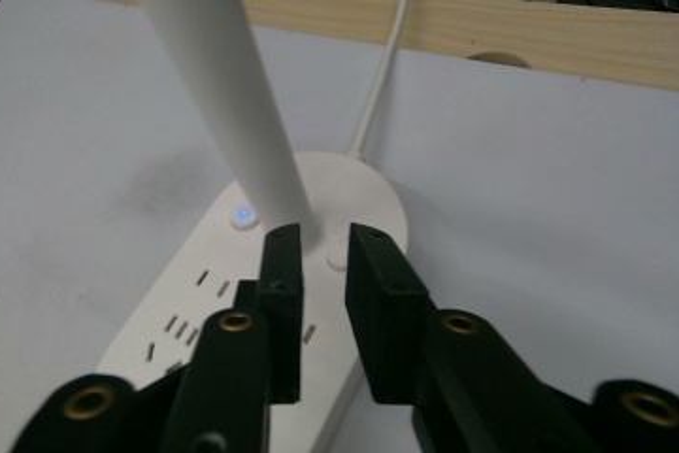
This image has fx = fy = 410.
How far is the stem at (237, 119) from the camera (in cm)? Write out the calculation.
Actual size ≈ 2.0 cm
Edge pixels: (211, 133), (274, 100)
Apparent size = √((274 - 211)² + (133 - 100)²) = 71 px
Depth = focal length · actual size / apparent size = 410 · 2.0 / 71 = 11.5 cm
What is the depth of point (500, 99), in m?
0.227
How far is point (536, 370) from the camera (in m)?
0.159
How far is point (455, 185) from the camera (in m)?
0.209
